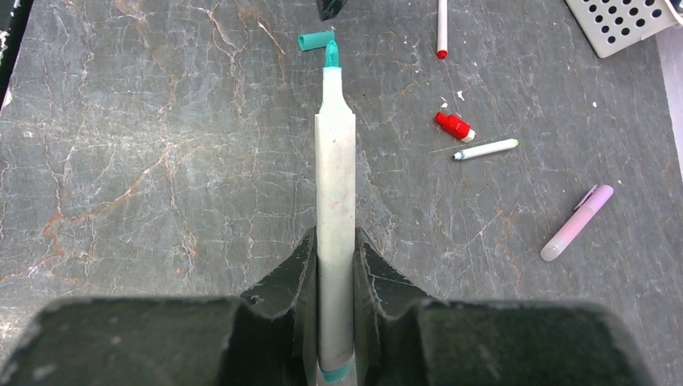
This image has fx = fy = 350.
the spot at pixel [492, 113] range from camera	36cm
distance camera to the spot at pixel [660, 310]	39cm
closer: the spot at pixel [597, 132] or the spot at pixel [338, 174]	the spot at pixel [338, 174]
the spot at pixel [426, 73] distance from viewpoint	34cm
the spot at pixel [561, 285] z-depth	34cm
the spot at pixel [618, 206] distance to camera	40cm
